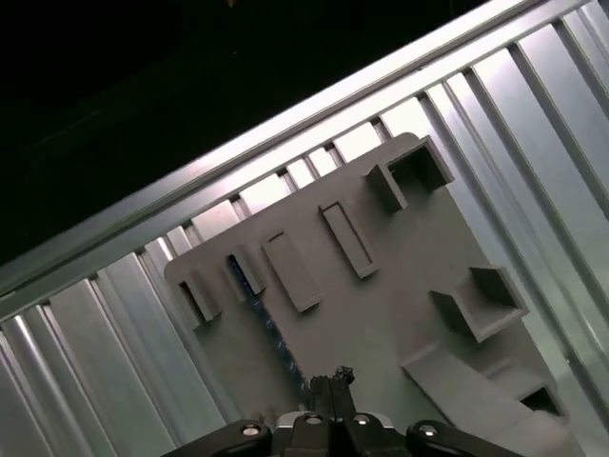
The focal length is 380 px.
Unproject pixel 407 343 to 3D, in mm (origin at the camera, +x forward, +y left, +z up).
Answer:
(265, -74, -77)

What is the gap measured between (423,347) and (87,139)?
1109 millimetres

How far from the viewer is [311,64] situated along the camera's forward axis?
105.5cm

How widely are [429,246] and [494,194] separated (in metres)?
0.06

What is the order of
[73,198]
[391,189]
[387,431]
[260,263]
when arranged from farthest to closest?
[73,198] > [260,263] > [391,189] > [387,431]

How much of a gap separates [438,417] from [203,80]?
1060 millimetres

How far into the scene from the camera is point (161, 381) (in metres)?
0.27

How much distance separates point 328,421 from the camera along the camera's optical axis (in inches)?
4.45

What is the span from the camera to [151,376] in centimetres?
26.9

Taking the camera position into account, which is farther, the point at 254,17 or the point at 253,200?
the point at 254,17

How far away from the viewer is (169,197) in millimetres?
276

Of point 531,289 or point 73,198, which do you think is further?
point 73,198

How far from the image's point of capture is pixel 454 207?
269mm

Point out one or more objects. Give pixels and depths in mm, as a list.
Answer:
- bluish glint [266, 321]: 253 mm
- grey moulded plastic tray [381, 313]: 266 mm

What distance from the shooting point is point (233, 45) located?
108.1 cm

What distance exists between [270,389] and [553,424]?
17.7 cm

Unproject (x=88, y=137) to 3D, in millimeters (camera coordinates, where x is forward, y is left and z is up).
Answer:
(1057, 608, 272)

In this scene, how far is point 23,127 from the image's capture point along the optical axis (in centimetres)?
105.0
